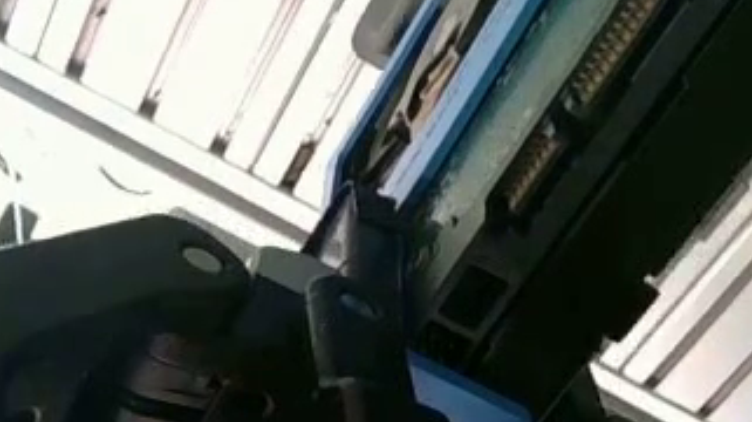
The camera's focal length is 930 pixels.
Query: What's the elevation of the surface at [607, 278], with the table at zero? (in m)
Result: 0.349 m.
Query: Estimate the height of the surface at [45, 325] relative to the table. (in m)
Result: 0.387 m.
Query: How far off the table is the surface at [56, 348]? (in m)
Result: 0.388 m.
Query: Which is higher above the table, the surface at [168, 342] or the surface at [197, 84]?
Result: The surface at [168, 342].
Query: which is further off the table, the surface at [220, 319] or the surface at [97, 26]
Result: The surface at [220, 319].
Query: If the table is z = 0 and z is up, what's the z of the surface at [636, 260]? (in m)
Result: 0.349 m.
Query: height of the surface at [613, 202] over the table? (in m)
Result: 0.349 m.
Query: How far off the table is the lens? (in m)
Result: 0.462 m.
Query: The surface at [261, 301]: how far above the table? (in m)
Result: 0.362 m.
